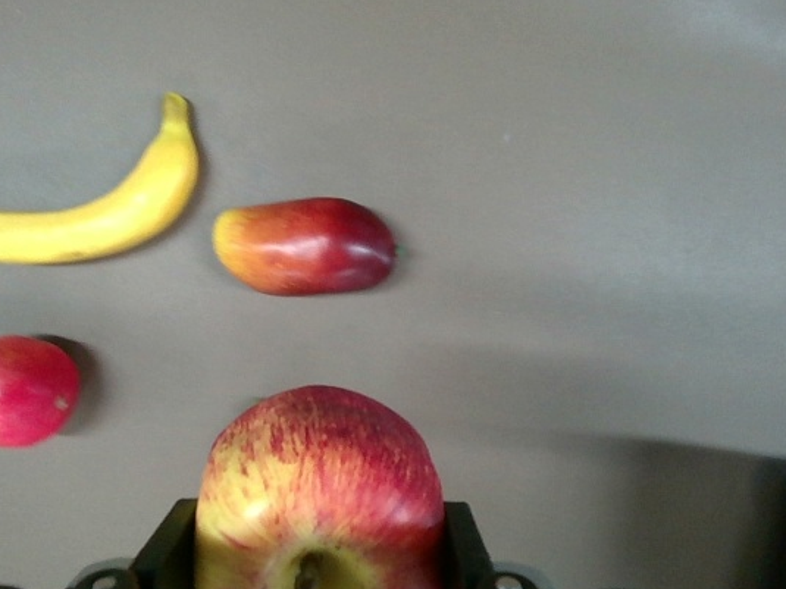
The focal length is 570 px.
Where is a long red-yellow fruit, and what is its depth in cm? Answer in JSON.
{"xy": [306, 247], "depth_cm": 35.6}
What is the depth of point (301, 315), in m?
0.420
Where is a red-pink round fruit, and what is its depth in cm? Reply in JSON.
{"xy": [11, 389], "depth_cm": 36.1}
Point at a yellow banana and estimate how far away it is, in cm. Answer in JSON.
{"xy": [83, 213], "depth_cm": 37.6}
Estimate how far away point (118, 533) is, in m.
0.447
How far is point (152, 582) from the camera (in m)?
0.119
